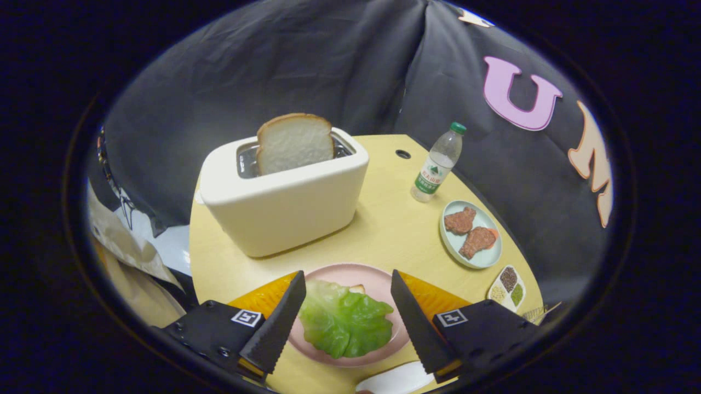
Relative to the camera, the pink plate seen at 339,272 sits at a depth of 25.7 cm.
The toaster seen at 282,205 is at a depth of 19.4 cm.
Of the plated bread seen at 358,288 and the surface at 454,202, the camera is closer to the plated bread seen at 358,288.
The surface at 325,167 has a depth from the camera of 19.8 cm.
The surface at 412,138 appears at a camera distance of 71.9 cm.
Looking through the camera, the surface at 441,98 is about 53.0 cm away.
From the lens, the surface at 385,151 is about 56.5 cm away.
